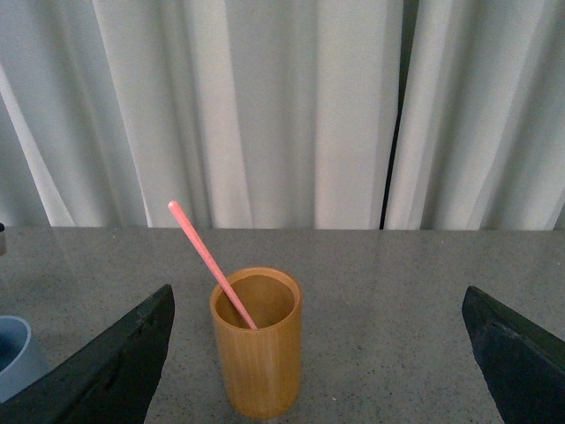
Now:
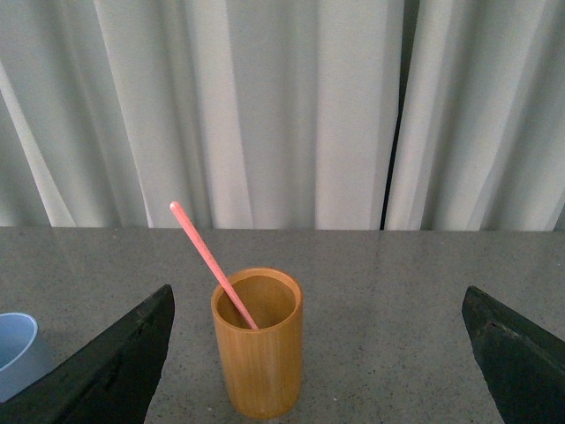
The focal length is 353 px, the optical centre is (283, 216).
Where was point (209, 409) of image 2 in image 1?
[208, 409]
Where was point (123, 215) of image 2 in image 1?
[122, 214]
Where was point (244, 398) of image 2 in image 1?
[243, 398]
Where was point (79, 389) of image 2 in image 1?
on the gripper
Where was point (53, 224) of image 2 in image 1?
[52, 224]
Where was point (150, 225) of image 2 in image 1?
[149, 225]
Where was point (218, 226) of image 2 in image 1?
[217, 226]
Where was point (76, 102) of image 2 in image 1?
[75, 101]
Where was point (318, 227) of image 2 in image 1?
[317, 226]
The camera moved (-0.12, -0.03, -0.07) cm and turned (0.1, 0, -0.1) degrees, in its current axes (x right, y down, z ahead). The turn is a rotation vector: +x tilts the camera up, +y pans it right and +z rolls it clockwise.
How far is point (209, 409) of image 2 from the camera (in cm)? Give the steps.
In image 1: (208, 409)
Lens distortion: small
Corrected for the turn = (208, 409) rotated by (-0.1, 0, 0.1) degrees = (208, 410)
Parallax in x = 208 − 209 = -1 px, too small to triangulate
Depth by eye ≈ 35.2 cm
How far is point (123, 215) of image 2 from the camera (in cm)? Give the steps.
In image 1: (122, 214)
Lens distortion: small
Corrected for the turn = (122, 214) rotated by (-0.1, 0, 0.1) degrees = (122, 214)
Parallax in x = 122 − 123 = -1 px, too small to triangulate
Depth by eye ≈ 70.8 cm
